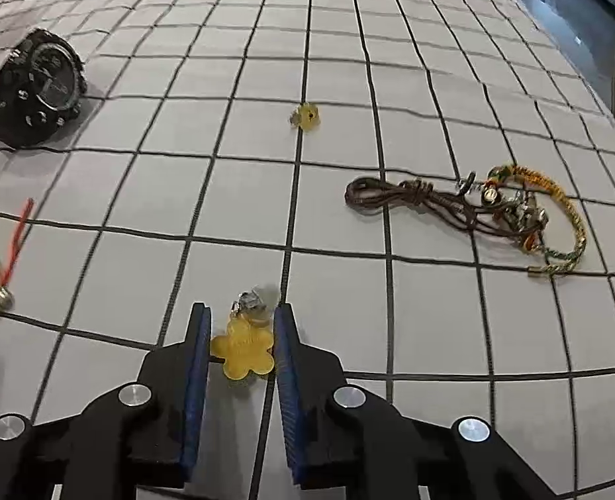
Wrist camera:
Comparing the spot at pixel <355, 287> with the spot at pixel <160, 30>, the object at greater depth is the spot at pixel <160, 30>.
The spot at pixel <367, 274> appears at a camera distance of 153 mm.
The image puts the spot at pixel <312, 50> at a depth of 246 mm.
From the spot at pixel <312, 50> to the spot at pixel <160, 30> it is 119 mm.
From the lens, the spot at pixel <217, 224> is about 161 mm away.
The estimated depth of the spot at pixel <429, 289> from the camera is 151 mm.
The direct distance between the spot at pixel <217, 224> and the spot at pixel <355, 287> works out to 60 mm.
